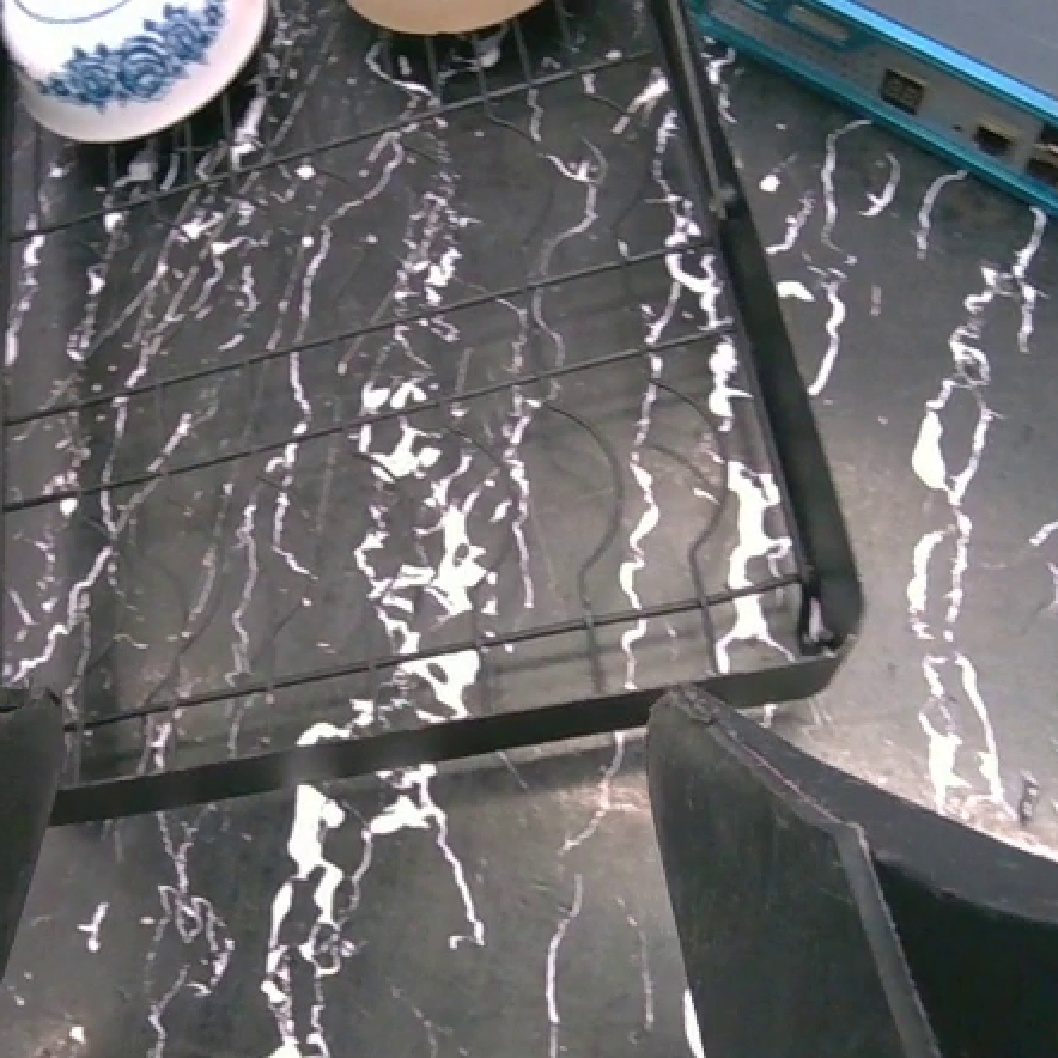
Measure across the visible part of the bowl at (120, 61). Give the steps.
Physical span ≈ 9.0 cm
Edge pixels: (17, 71), (238, 71)
Span in pixels = 238 − 17 = 221 px
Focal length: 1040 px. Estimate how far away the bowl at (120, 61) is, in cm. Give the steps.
Depth = focal length × physical span / span in pixels = 1040 × 9.0 / 221 = 42.4 cm
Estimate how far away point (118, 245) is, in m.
0.454
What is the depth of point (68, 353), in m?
0.442
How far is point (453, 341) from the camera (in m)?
0.397
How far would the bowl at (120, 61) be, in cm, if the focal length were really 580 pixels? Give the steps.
Depth = focal length × physical span / span in pixels = 580 × 9.0 / 221 = 23.6 cm
